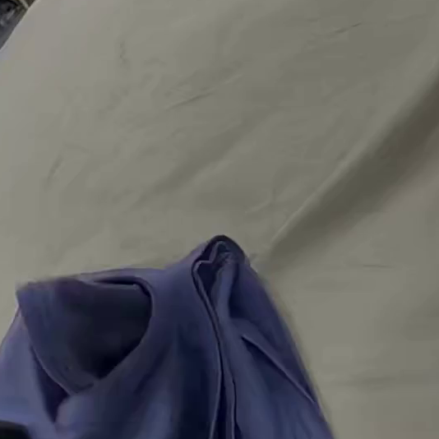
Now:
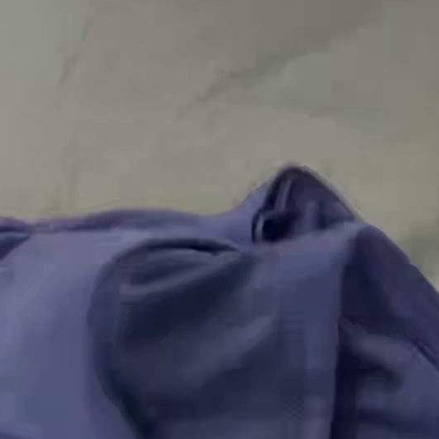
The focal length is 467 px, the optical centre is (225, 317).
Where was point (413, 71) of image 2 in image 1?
[246, 151]
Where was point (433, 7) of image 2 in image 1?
[264, 99]
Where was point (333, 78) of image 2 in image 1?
[197, 164]
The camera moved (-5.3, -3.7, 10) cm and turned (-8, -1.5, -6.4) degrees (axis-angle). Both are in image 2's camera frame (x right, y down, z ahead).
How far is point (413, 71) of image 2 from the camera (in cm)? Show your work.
Same point in image 1: (246, 151)
Lens distortion: too large to triangulate
Depth ~ 19.2 cm
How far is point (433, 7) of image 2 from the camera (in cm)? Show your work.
Same point in image 1: (264, 99)
Lens distortion: too large to triangulate
Depth ~ 19.6 cm
